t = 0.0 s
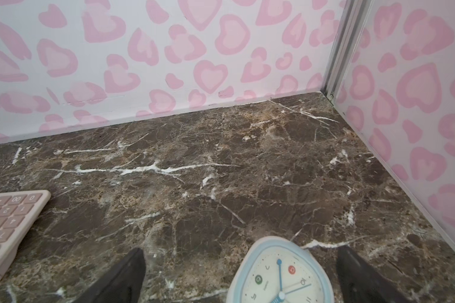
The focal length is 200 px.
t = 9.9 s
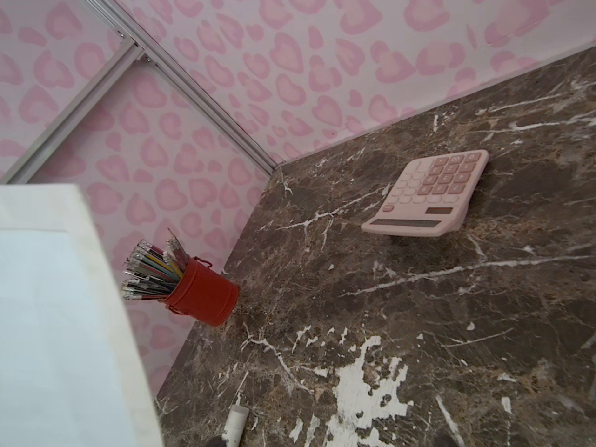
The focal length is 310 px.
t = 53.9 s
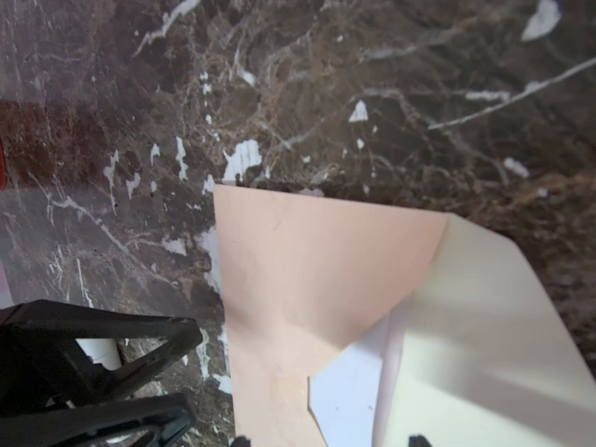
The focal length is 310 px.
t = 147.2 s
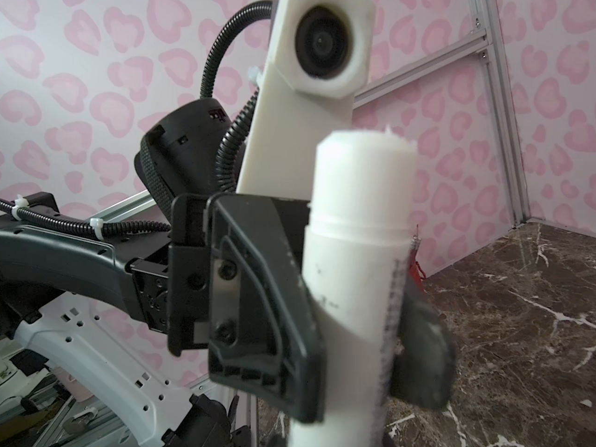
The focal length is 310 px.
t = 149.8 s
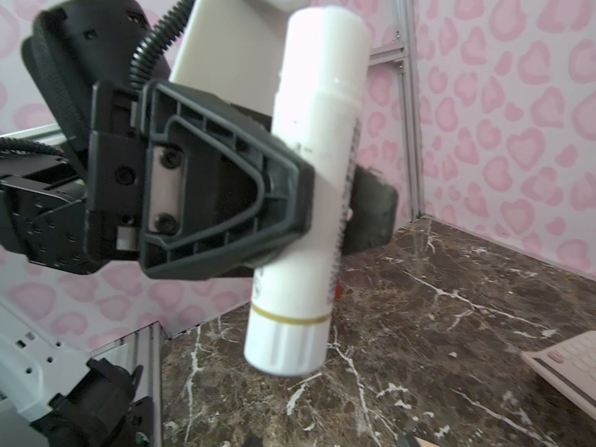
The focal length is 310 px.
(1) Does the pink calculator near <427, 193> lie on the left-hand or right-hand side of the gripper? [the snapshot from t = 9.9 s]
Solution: Right, that's it.
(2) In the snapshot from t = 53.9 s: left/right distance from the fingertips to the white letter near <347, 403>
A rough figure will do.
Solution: Approximately 0.01 m to the right.
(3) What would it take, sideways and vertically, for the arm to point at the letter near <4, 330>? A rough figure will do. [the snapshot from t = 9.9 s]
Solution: Shift it 0.12 m to the left and 0.01 m up.
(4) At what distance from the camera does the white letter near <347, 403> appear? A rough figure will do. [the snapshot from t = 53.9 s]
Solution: 0.14 m from the camera.
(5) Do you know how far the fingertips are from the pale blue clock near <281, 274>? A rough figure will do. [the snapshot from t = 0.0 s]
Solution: That's about 0.15 m.
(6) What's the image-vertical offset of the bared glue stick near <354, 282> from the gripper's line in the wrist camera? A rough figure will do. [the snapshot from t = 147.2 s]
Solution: Around 0.05 m up, I think.
